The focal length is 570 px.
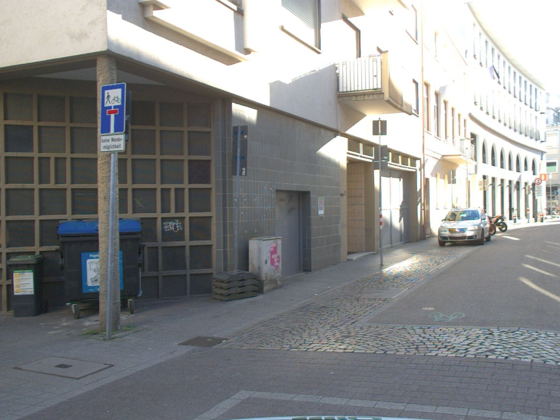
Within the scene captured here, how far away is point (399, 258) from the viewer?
17.4 meters

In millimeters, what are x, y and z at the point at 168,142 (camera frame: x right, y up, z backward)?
(-2035, 1171, -10408)

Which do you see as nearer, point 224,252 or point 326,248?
point 224,252

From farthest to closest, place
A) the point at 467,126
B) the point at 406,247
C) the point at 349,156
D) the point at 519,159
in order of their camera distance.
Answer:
the point at 519,159 → the point at 467,126 → the point at 406,247 → the point at 349,156

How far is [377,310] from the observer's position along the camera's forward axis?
8.71 metres

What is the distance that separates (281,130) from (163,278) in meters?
4.19

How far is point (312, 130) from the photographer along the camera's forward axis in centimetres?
1409

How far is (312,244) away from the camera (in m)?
14.1

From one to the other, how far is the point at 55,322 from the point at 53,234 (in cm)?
176

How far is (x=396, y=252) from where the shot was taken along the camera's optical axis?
19.2 m

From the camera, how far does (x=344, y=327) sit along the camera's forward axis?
24.4 feet

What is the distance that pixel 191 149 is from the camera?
1057 centimetres

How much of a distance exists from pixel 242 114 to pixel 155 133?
5.64 ft

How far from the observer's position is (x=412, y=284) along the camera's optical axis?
1139 cm

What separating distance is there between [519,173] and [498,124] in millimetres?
11439

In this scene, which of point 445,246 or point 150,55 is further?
point 445,246

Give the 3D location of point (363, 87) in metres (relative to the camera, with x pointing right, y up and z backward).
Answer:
(2.26, 3.17, -15.26)

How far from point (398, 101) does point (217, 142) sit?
7.20 meters

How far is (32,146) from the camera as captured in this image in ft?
31.9

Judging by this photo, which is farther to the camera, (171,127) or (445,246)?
(445,246)

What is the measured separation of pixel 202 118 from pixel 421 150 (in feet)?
55.0

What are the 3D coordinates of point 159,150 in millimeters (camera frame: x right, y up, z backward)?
(-2176, 1027, -10361)

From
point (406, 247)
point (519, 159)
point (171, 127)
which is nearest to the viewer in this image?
point (171, 127)
